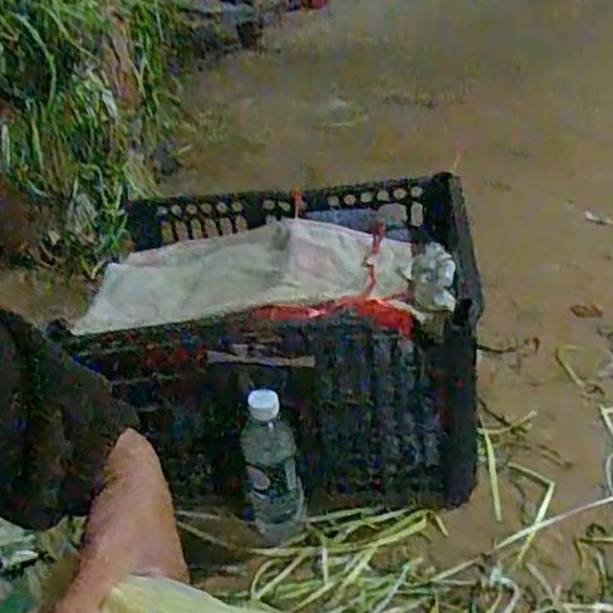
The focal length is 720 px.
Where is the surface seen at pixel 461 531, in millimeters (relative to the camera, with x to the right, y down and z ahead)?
(181, 263, 830)

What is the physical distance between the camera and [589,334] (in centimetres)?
107.5

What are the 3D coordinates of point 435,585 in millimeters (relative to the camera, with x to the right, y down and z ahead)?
(141, 307, 780)

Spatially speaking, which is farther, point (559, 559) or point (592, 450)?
point (592, 450)

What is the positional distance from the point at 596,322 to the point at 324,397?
523 millimetres

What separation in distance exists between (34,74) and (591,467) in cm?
116.2

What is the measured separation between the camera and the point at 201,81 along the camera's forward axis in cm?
221.5

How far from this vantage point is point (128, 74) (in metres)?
1.686

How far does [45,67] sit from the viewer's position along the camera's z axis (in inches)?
53.11

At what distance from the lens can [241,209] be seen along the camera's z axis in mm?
1018

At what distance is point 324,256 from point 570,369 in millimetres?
412

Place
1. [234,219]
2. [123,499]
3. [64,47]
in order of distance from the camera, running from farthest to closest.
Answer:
1. [64,47]
2. [234,219]
3. [123,499]

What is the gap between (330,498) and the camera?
2.935ft

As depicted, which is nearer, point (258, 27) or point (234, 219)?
point (234, 219)

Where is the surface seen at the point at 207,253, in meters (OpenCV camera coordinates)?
(-0.138, -0.075, 1.006)

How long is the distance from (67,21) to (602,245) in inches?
45.01

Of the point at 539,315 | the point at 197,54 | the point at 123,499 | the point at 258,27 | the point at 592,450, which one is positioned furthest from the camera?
the point at 258,27

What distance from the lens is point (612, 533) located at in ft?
2.668

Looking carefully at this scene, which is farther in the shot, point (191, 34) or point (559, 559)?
point (191, 34)

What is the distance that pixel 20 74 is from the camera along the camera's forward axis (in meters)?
1.342

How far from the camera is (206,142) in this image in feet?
6.777

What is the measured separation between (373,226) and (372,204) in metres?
0.060

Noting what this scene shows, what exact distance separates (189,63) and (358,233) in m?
1.469
